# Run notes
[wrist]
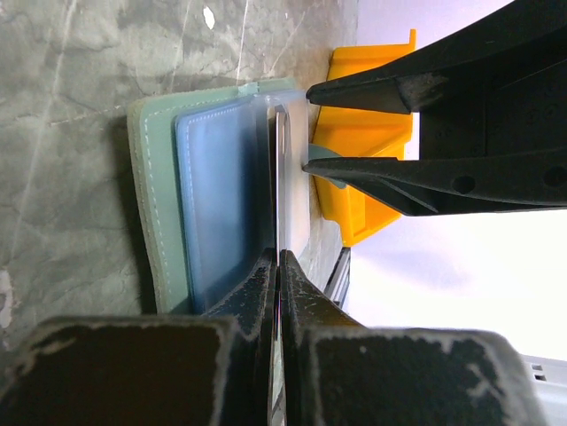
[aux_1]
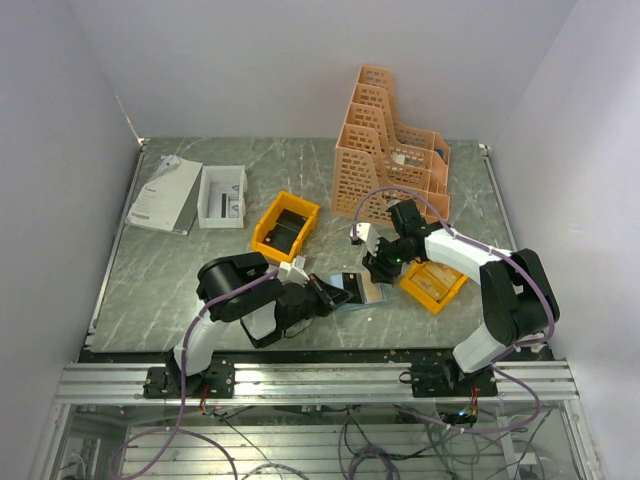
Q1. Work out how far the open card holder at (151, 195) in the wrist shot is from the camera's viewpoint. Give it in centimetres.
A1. About 8.6 cm.

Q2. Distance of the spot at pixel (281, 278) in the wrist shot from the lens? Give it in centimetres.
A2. The depth is 11.5 cm.

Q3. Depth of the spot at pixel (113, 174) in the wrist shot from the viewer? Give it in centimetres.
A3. 8.5 cm, roughly.

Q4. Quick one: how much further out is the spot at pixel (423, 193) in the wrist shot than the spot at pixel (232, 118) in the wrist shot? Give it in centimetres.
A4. Something like 6.9 cm.

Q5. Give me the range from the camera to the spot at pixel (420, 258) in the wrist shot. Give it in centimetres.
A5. It's about 64.1 cm away.

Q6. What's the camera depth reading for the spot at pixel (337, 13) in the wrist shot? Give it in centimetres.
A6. It's roughly 35.9 cm from the lens.

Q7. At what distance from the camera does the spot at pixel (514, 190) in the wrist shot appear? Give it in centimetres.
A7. Looks like 14.0 cm.

